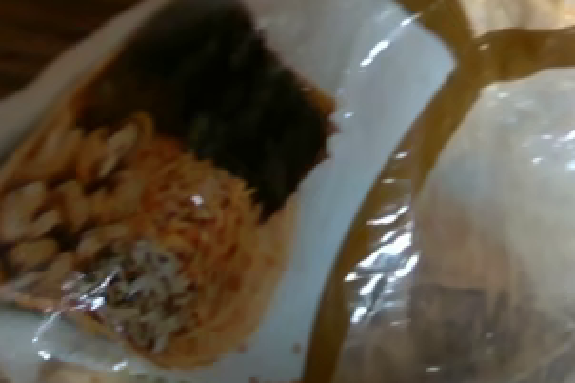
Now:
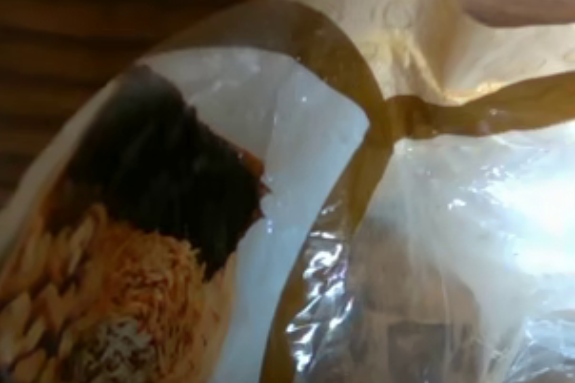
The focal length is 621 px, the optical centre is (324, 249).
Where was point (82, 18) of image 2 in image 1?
out of view
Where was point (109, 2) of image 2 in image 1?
out of view
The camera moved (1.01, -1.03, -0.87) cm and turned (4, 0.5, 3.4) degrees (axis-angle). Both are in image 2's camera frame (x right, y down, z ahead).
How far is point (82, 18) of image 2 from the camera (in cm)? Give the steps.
Same point in image 1: out of view, so can't triangulate
Estimated depth: about 7.8 cm
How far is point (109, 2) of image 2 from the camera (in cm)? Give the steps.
Same point in image 1: out of view, so can't triangulate
Estimated depth: about 7.7 cm
